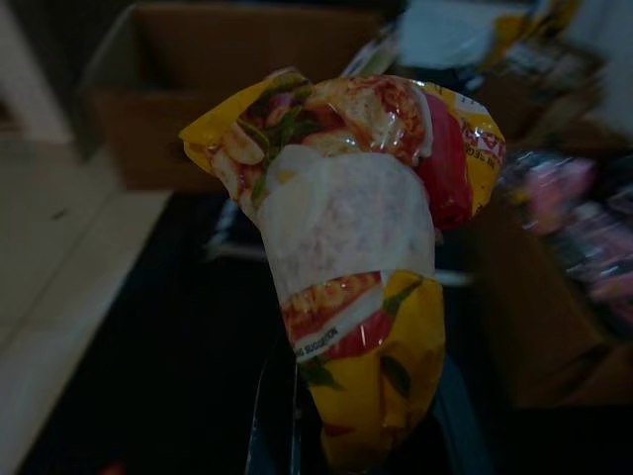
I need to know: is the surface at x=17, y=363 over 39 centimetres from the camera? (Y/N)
Y.
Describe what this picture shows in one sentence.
A crumpled, shiny yellow and red food packet with a whitish middle is held up in front of the camera in a dim room, with open cardboard boxes and a pale floor behind it.
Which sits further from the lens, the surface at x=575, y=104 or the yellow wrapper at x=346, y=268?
The surface at x=575, y=104.
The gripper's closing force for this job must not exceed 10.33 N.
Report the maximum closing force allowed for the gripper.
10.33 N
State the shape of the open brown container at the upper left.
Rectangular, box-shaped
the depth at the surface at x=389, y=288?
Approximately 6.0 centimetres.
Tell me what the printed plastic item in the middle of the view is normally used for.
Packaging food
